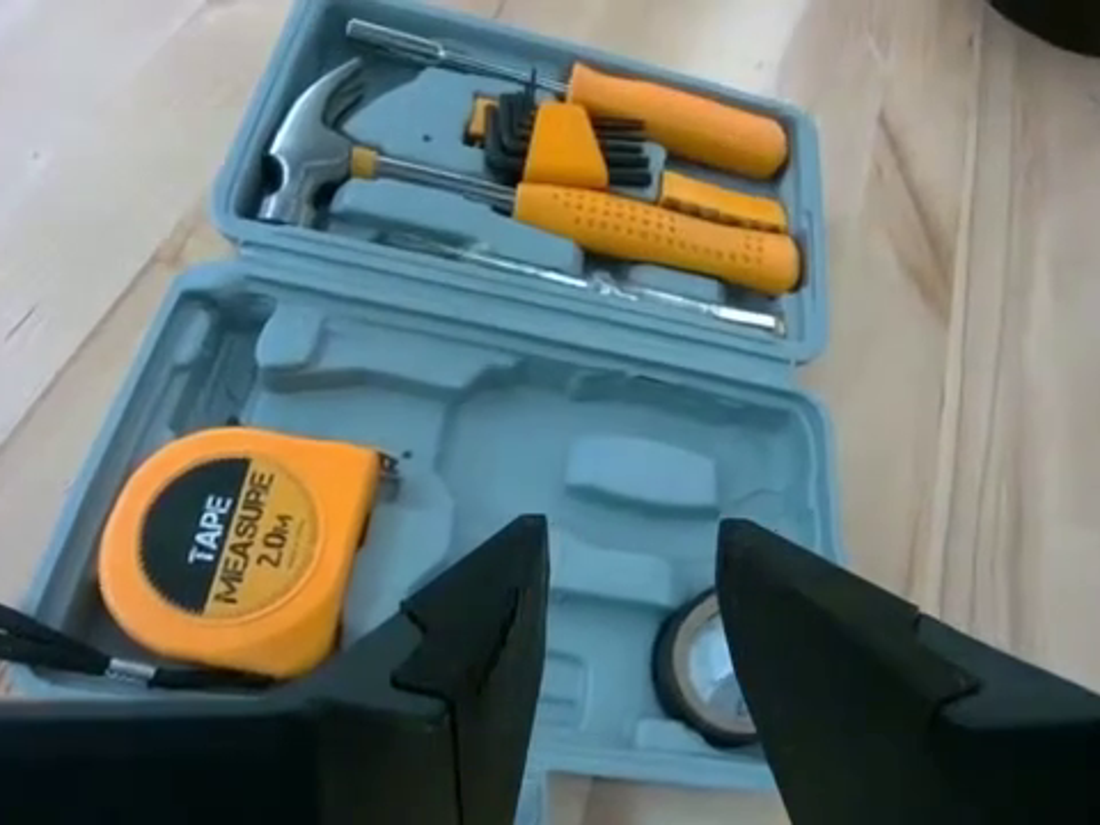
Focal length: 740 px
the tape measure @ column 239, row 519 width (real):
57 mm.
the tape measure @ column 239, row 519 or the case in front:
The tape measure.
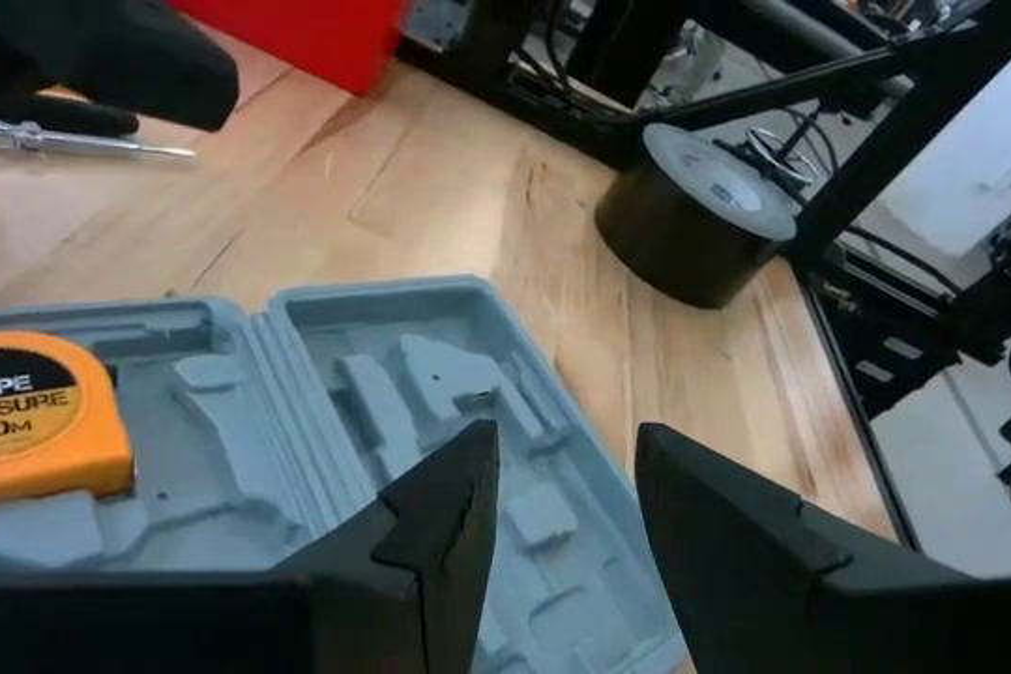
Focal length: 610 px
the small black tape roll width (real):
123 mm.
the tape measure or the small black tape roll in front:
The tape measure.
